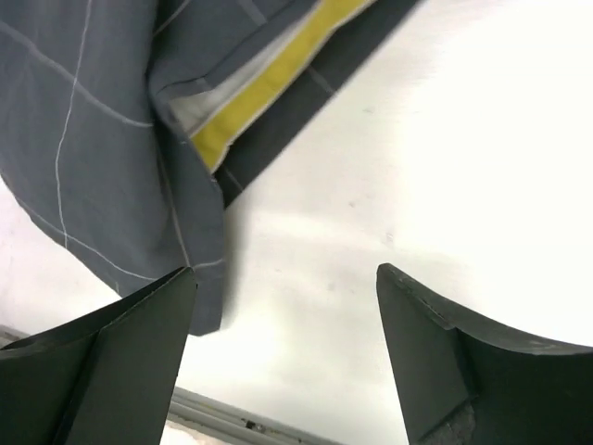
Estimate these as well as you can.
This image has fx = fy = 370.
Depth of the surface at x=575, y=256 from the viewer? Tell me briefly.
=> 20.0 centimetres.
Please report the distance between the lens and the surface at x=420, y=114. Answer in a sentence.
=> I'd say 22.6 centimetres.
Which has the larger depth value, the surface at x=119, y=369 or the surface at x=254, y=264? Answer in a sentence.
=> The farther one is the surface at x=254, y=264.
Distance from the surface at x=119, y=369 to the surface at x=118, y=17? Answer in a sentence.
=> It's about 15.0 centimetres.
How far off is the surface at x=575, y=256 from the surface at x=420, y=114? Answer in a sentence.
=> My estimate is 11.9 centimetres.
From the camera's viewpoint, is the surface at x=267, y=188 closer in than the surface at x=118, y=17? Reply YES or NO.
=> NO
